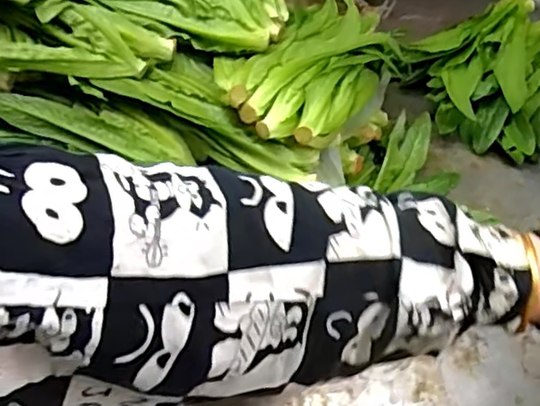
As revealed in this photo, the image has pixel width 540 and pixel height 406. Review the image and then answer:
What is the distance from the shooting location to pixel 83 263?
0.250m

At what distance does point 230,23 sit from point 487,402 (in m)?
0.403

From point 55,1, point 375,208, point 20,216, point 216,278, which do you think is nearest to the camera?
point 20,216

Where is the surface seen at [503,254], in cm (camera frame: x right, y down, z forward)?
(12.9, 2.8, 33.4)

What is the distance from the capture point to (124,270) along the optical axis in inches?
10.28

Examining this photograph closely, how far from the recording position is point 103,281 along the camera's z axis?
254 mm

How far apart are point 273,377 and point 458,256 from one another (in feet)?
0.370

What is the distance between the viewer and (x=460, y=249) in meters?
0.320

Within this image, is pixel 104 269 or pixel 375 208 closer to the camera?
pixel 104 269

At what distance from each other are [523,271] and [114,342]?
21.5 cm

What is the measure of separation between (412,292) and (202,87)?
1.039 feet

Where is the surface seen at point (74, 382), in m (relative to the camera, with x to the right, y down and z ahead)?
(-0.083, 0.076, 0.284)

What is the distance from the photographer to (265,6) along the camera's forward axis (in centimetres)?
59.1

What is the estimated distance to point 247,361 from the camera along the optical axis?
11.75 inches

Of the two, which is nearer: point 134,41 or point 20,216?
point 20,216

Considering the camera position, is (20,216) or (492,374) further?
(492,374)

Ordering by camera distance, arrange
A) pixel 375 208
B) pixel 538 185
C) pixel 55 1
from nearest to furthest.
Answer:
pixel 375 208 → pixel 55 1 → pixel 538 185

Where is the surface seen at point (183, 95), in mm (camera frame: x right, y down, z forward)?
(-76, -96, 548)

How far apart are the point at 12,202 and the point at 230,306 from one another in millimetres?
102

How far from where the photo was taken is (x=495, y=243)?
0.336 m

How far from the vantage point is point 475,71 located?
28.40 inches

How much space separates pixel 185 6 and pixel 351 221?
32.3 cm

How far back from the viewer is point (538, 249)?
35.3 centimetres
